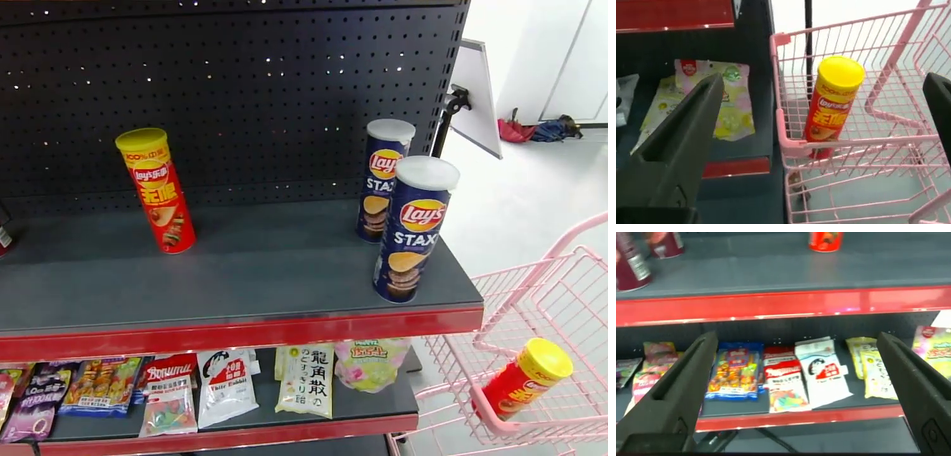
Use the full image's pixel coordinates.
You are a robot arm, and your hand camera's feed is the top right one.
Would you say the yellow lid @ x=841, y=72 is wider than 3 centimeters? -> Yes
